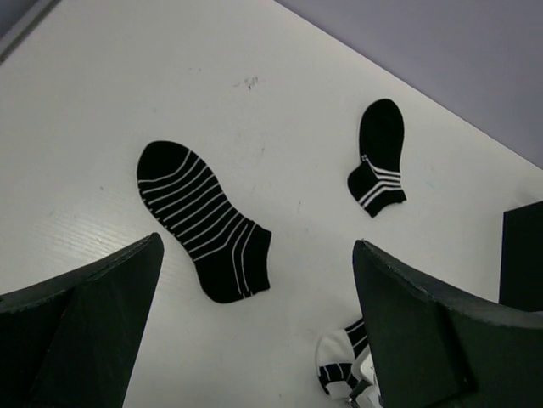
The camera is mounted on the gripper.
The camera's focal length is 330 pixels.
* **less depth (the surface at column 53, row 344 vs the surface at column 194, row 25):** the surface at column 53, row 344
* **the surface at column 254, row 189 z-depth:** 42 cm
* **the surface at column 411, row 136/the surface at column 271, row 211 closer to camera:** the surface at column 271, row 211
* **depth of the surface at column 402, row 394:** 9 cm
* **distance camera to the surface at column 201, row 206:** 38 cm
